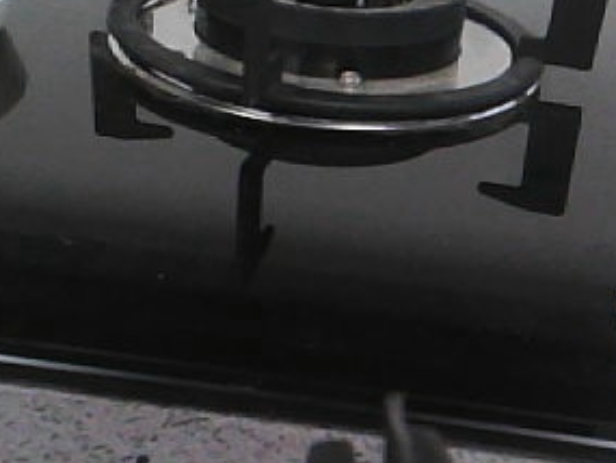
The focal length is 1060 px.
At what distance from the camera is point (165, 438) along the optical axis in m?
0.228

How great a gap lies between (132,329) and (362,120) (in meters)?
0.145

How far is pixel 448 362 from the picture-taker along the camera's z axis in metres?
0.248

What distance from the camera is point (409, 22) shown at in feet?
1.289

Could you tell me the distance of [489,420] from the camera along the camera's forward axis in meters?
0.231

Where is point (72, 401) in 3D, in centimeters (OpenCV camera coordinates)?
(-5.1, 3.7, 23.7)

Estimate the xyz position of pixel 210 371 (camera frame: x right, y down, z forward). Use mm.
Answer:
(-22, 31, 241)

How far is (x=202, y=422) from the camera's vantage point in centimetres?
23.3

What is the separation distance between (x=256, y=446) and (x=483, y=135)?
0.183 m

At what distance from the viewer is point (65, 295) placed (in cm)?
26.3

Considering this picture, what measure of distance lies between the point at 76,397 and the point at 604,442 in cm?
11.5

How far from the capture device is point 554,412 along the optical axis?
0.769 feet

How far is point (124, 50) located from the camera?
0.404 m

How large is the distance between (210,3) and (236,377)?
207 millimetres

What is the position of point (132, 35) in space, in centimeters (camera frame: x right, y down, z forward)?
(-6.6, -7.4, 40.6)

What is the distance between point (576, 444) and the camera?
227 millimetres

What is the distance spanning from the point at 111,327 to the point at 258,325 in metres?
0.034
